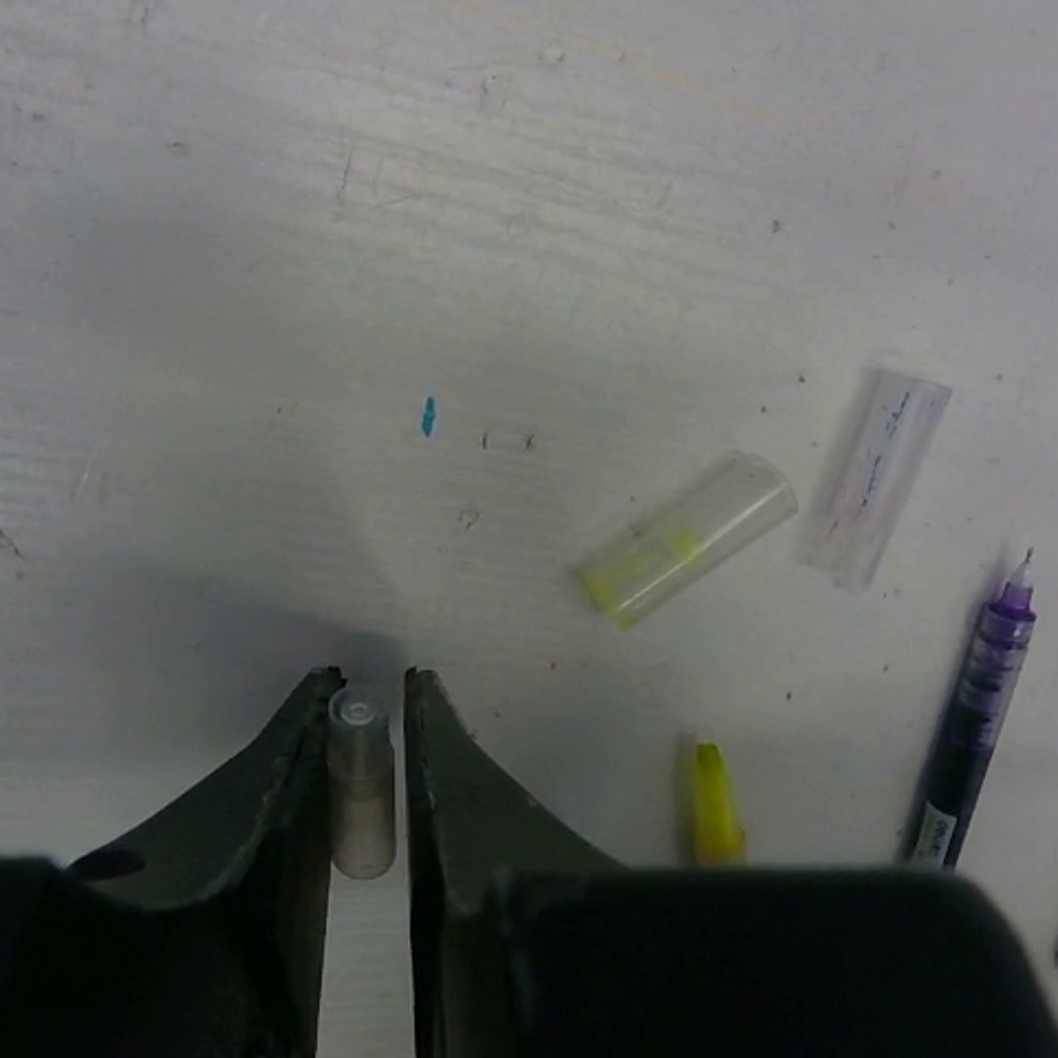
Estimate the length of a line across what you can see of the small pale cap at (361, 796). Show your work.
True size ≈ 3.1 cm
Edge pixels: (357, 686), (365, 877)
Apparent size = √((365 − 357)² + (877 − 686)²) = 191 px
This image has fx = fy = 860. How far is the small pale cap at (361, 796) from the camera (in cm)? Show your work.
Distance from the camera = focal length × true size / apparent size = 860 × 3.1 / 191 = 14.0 cm
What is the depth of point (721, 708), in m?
0.178
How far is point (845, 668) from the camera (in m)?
0.183
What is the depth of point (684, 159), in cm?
13.5
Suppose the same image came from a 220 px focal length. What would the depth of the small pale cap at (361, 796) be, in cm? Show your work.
Distance from the camera = focal length × true size / apparent size = 220 × 3.1 / 191 = 3.6 cm
